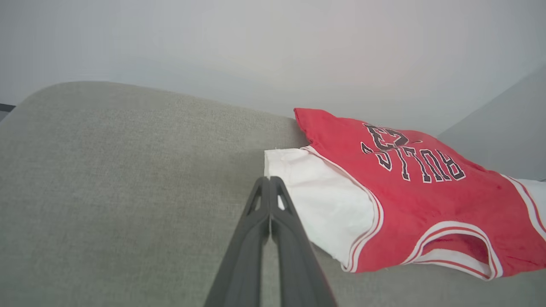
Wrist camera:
Q: Guess how far pixel <69, 163> is from the lens.
A: 21.3 cm or so.
Q: Give the depth of pixel <361, 59> relative to the camera.
A: It's 41.3 cm away.
Q: Work out how far pixel <104, 105> is from the camera's viewpoint.
A: About 26.8 cm.
Q: the camera and pixel <150, 204> more than 30 cm apart?
A: No
Q: Depth of pixel <88, 85> from the viewer?
A: Close to 28.3 cm.
